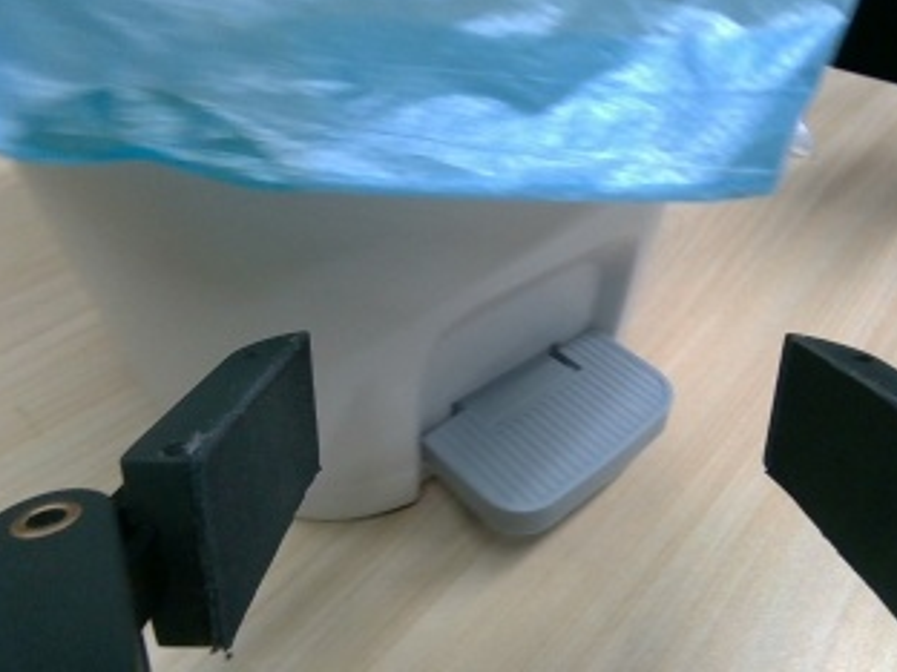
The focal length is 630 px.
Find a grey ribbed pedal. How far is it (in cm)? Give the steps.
Location: (536, 440)
Edge pixels: (506, 374), (600, 486)
Span in the image = √((600 - 506)² + (486 - 374)²) = 146 px
True span ≈ 4.2 cm
Distance = focal length × true span / span in the image = 630 × 4.2 / 146 = 18.1 cm
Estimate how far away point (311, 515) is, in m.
0.174
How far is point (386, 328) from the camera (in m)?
0.127
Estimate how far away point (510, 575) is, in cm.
16.8
